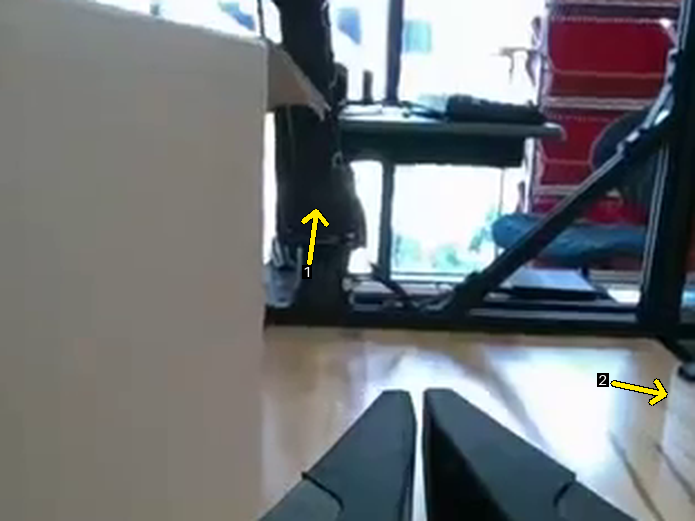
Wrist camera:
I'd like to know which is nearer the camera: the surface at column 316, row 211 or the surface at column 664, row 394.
surface at column 664, row 394

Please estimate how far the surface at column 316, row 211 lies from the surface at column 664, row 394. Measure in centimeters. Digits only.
35.6

